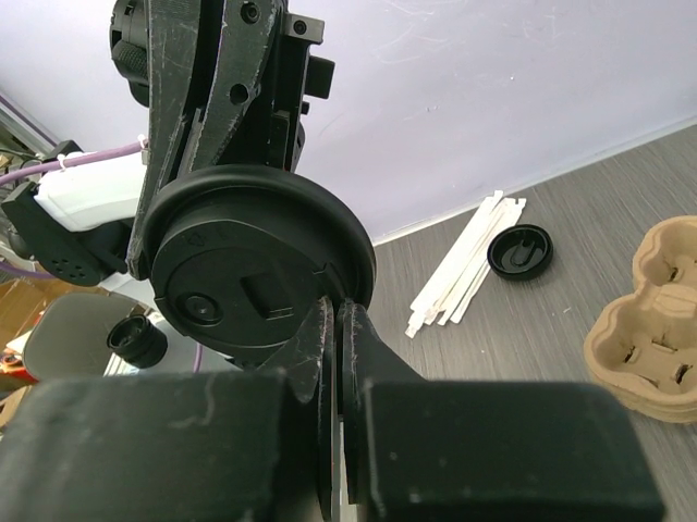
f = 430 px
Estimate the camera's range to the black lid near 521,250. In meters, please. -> 0.620 meters
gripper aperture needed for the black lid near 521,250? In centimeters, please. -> 8.7 centimeters
